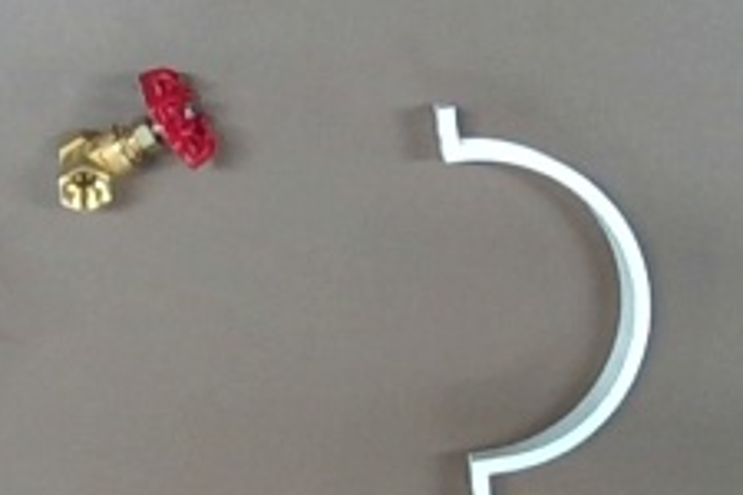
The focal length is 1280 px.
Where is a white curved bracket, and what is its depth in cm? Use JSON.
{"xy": [635, 288], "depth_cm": 60.6}
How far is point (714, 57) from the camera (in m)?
0.609
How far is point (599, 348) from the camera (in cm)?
63.6
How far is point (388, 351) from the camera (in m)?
0.642
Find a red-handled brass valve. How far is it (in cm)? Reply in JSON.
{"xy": [90, 156], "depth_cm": 60.4}
